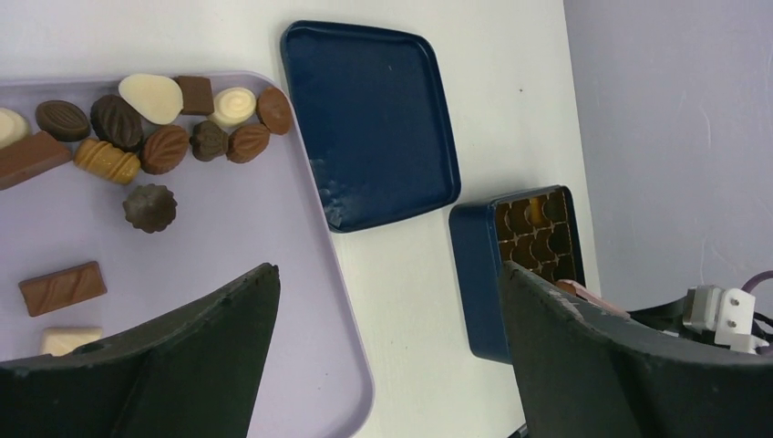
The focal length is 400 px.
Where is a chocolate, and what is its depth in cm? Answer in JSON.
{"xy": [52, 291], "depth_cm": 21.3}
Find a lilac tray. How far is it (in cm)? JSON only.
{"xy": [248, 223], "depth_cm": 29.7}
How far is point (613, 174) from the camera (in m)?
0.733
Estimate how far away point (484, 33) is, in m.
0.519
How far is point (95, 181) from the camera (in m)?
0.238
